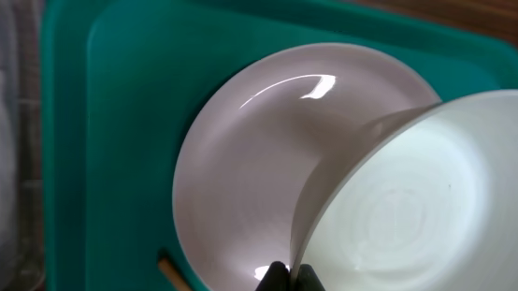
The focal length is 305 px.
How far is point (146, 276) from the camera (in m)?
0.20
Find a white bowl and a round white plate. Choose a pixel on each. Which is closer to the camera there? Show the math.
White bowl: at (441, 206), depth ≈ 13.4 cm
Round white plate: at (239, 178), depth ≈ 19.3 cm
Compare the depths: 13.4 < 19.3
Closer: white bowl
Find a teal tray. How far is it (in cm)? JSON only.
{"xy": [114, 112], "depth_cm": 17.5}
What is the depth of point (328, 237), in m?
0.13
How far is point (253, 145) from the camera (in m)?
0.19
